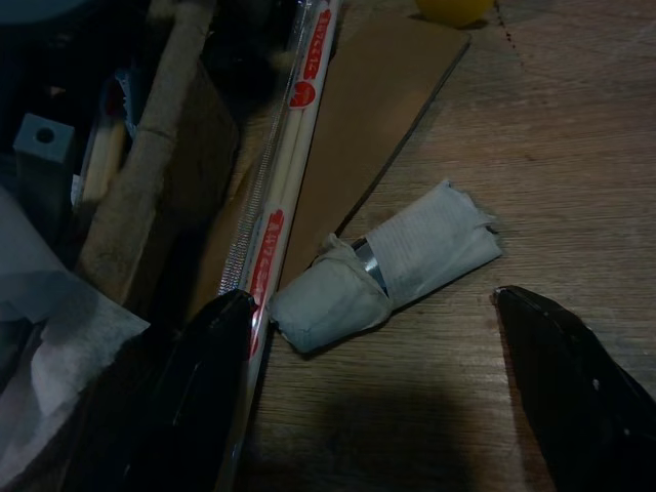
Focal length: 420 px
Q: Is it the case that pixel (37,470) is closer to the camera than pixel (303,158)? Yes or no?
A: yes
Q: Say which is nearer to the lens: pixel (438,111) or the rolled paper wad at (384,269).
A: rolled paper wad at (384,269)
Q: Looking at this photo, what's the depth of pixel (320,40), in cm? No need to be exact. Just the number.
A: 16
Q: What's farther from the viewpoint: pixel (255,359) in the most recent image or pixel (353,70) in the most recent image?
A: pixel (353,70) in the most recent image
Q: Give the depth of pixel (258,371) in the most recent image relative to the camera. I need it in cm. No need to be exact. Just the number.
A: 12
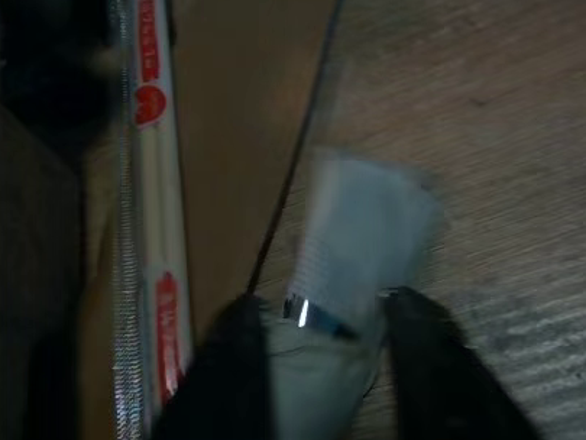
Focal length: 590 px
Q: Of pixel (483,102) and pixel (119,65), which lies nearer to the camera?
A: pixel (483,102)
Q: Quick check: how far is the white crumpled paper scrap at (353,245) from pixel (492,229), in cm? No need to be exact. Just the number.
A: 3
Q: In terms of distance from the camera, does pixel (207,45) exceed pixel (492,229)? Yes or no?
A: yes
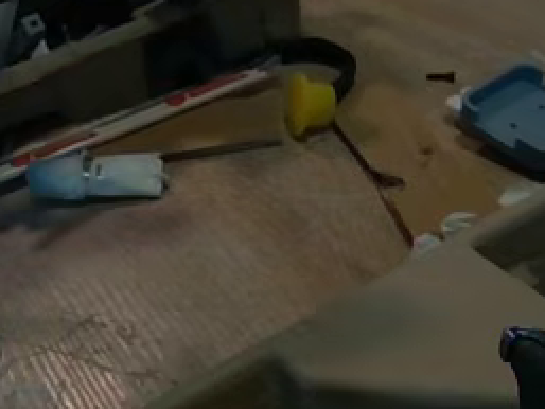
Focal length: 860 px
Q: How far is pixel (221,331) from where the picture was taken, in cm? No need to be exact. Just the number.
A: 31
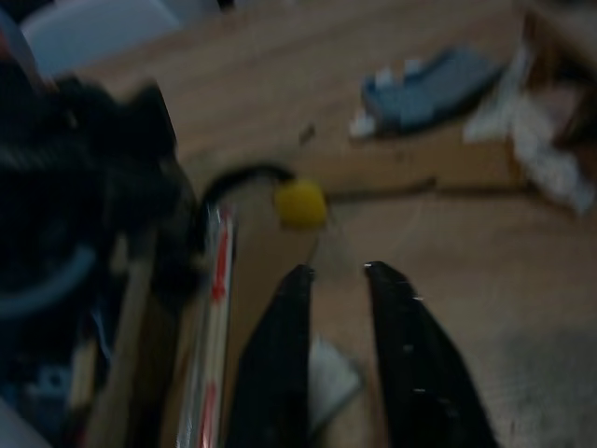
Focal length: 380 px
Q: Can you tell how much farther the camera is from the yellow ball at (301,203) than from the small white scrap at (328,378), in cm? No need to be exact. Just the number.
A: 5
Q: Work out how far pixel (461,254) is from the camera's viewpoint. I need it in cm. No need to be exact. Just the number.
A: 19
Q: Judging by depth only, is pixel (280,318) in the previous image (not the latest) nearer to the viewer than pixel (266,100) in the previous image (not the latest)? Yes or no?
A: yes
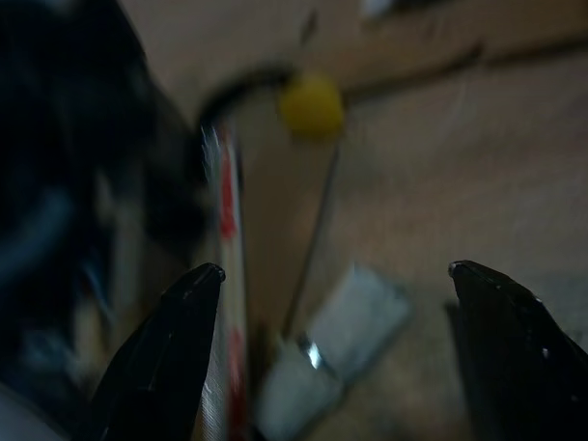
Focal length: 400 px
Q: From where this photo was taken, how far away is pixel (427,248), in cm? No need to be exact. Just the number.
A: 15
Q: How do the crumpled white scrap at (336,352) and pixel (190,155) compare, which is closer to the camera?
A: crumpled white scrap at (336,352)
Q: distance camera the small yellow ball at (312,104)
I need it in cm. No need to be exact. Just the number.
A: 18
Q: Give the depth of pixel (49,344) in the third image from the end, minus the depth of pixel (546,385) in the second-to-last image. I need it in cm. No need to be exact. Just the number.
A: 17
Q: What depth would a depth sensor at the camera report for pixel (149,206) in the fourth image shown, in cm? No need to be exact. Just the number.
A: 17
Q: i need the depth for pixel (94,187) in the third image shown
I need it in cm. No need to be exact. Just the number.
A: 40
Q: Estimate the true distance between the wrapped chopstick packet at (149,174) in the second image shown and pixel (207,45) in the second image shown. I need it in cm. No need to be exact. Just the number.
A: 4
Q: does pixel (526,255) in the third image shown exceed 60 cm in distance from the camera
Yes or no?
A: no
